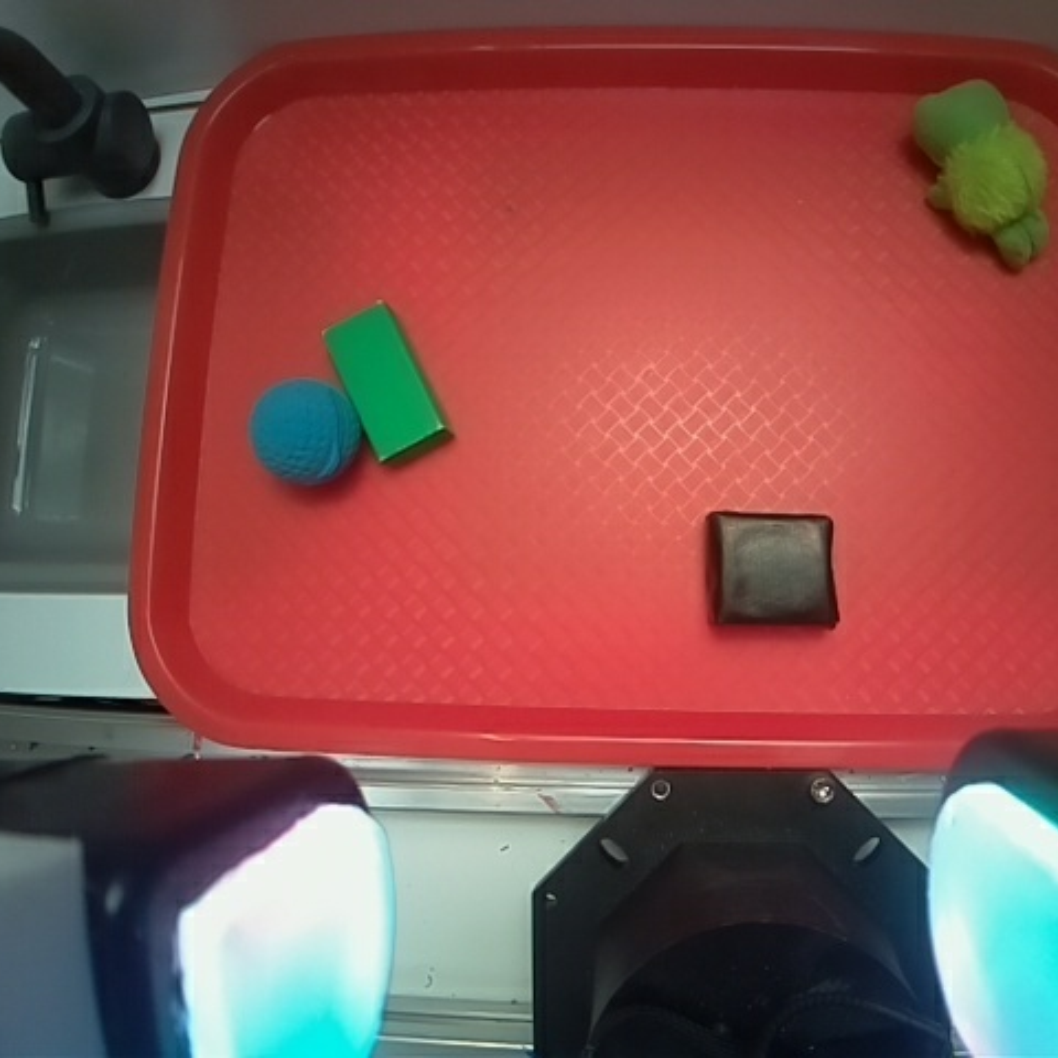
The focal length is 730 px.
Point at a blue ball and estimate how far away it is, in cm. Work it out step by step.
Pixel: (307, 430)
Opposite edges: (250, 433), (360, 433)
Size in pixels = 360 - 250 = 110 px
True size ≈ 4.3 cm
Depth = focal length * true size / size in pixels = 730 * 4.3 / 110 = 28.5 cm
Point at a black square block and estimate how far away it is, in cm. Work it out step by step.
Pixel: (772, 567)
Opposite edges: (708, 569), (832, 569)
Size in pixels = 832 - 708 = 124 px
True size ≈ 4.9 cm
Depth = focal length * true size / size in pixels = 730 * 4.9 / 124 = 28.8 cm
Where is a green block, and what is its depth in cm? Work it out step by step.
Pixel: (386, 384)
Opposite edges: (351, 400), (420, 367)
Size in pixels = sqrt((420 - 351)^2 + (400 - 367)^2) = 76 px
True size ≈ 3.2 cm
Depth = focal length * true size / size in pixels = 730 * 3.2 / 76 = 30.7 cm
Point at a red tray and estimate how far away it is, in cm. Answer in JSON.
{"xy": [627, 199], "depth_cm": 31.8}
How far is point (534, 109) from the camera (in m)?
0.323
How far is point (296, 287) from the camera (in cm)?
31.8
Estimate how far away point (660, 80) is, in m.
0.322
